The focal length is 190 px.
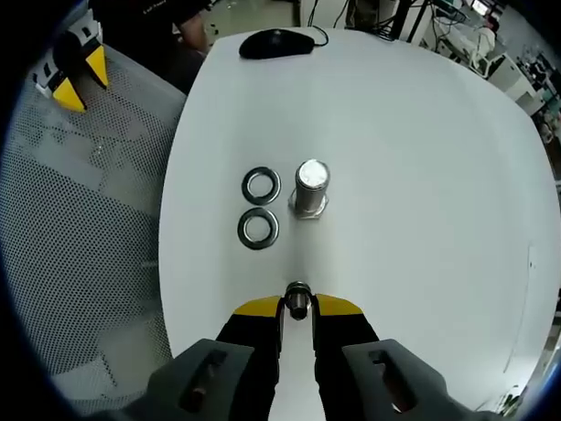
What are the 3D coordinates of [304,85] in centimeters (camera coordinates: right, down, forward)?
(2.7, -15.1, 19.7)

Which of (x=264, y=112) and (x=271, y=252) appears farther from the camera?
(x=264, y=112)

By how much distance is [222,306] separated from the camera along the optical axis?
15.2cm

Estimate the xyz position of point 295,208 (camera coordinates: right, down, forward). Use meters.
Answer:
(0.012, -0.002, 0.158)

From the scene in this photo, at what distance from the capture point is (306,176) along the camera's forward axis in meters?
0.099

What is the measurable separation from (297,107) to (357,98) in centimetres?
7.4

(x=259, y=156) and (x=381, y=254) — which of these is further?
(x=259, y=156)

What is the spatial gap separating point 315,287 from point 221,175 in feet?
0.437

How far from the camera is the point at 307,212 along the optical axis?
150 millimetres

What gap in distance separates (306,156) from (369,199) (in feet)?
0.228

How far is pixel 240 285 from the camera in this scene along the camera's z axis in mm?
155

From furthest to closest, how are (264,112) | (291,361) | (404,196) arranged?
1. (264,112)
2. (404,196)
3. (291,361)

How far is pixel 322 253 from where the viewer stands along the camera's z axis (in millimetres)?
154

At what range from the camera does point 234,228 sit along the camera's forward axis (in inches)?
6.55

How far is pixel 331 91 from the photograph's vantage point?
19.1cm

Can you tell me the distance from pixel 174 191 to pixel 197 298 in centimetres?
11.1

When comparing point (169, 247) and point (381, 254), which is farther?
point (169, 247)

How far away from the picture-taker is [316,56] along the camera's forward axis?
0.211 metres

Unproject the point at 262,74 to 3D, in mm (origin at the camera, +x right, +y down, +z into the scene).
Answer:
(-26, -180, 209)

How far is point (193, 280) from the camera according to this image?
0.160m

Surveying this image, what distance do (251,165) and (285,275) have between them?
104mm

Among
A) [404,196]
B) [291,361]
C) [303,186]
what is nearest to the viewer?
[303,186]

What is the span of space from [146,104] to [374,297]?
0.330m
